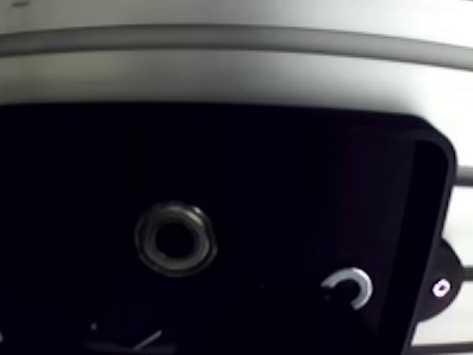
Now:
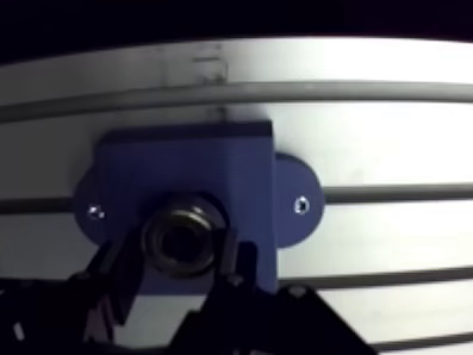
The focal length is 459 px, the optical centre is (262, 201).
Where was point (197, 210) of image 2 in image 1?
moved
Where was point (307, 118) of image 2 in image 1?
out of view
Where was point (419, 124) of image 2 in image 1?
out of view
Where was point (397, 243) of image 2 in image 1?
out of view
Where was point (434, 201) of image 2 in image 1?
out of view
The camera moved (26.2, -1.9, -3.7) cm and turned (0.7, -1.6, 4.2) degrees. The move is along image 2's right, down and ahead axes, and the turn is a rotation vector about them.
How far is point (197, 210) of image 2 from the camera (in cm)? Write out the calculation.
In image 1: it moved, so can't triangulate
Estimated depth ≈ 17.5 cm
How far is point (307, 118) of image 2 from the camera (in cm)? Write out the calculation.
In image 1: out of view, so can't triangulate
Estimated depth ≈ 19.9 cm
